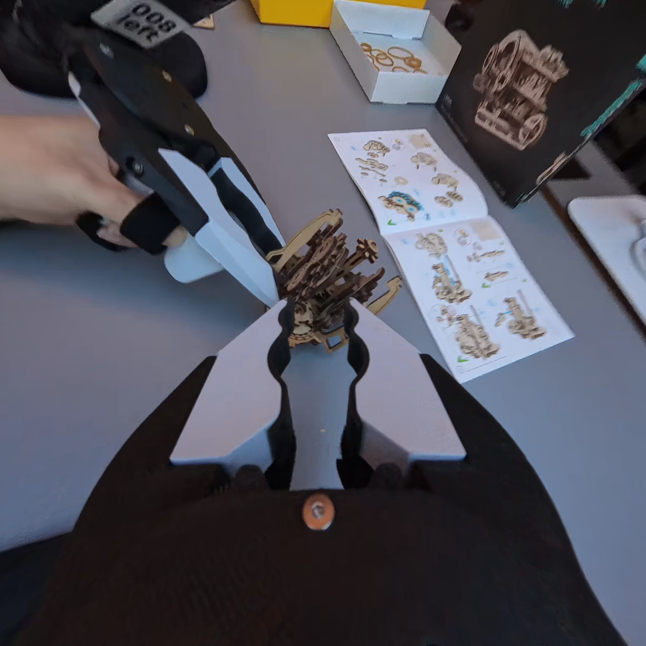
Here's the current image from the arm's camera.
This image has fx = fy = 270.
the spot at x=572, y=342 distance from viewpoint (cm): 26
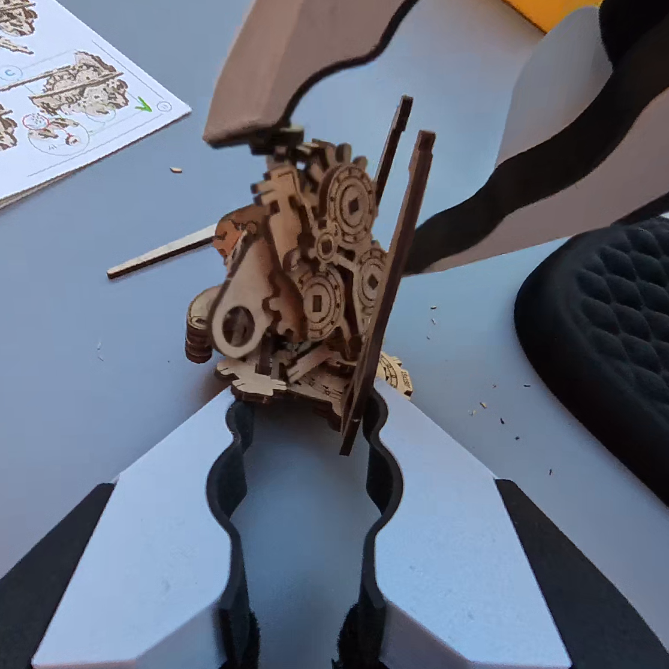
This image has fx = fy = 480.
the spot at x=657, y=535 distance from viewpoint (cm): 18
